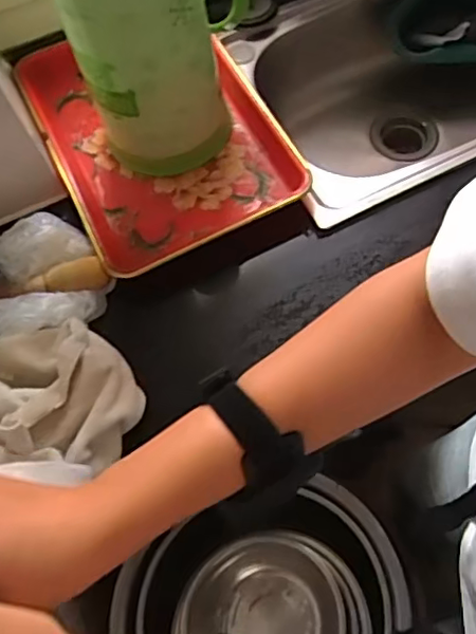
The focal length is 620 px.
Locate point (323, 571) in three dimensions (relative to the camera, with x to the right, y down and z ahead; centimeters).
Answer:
(10.9, 31.3, 77.8)

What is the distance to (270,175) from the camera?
764 millimetres

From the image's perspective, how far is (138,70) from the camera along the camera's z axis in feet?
2.080

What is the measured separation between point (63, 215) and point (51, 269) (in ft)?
0.265

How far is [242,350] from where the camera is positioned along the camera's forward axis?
688mm

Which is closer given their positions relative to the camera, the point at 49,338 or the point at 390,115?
the point at 49,338

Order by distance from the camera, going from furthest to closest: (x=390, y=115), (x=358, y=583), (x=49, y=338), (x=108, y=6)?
(x=390, y=115), (x=358, y=583), (x=49, y=338), (x=108, y=6)

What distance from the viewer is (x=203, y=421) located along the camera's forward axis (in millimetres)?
355

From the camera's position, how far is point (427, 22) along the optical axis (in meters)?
0.924

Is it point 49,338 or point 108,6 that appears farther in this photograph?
point 49,338

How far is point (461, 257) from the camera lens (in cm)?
31.5

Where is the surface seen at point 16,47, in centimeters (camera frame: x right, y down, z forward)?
(-29.8, -37.1, 85.1)

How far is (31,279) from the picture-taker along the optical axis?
28.15 inches

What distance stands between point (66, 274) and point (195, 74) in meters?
0.259

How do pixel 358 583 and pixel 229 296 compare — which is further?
pixel 358 583

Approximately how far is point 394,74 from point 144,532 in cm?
84.3

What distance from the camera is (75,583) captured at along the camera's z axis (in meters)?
0.321

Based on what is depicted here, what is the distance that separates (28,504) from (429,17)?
915 millimetres

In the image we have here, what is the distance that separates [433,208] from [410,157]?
0.278 meters

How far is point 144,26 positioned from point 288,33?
1.238 ft

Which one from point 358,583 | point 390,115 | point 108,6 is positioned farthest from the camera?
point 390,115

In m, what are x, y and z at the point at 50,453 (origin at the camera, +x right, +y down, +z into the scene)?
(-0.165, 0.120, 0.580)

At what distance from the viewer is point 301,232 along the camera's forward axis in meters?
0.720
